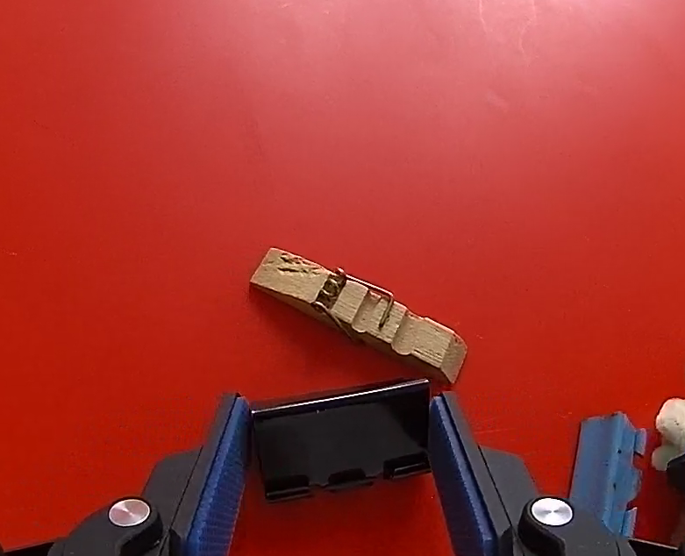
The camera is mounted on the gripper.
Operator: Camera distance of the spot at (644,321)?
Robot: 15.5 cm
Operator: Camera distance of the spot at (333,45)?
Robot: 18.6 cm
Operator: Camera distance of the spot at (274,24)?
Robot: 18.7 cm
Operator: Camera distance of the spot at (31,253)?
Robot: 13.5 cm
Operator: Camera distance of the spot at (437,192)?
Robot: 16.3 cm
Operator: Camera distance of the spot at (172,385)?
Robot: 12.7 cm
